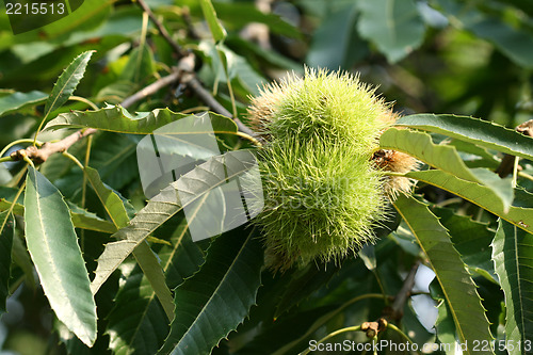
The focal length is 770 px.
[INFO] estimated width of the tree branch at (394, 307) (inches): 0.3
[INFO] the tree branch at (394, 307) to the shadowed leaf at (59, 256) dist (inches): 8.5
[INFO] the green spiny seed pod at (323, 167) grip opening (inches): 3.2
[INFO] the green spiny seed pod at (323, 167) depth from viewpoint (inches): 15.8
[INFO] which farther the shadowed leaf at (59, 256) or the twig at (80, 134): twig
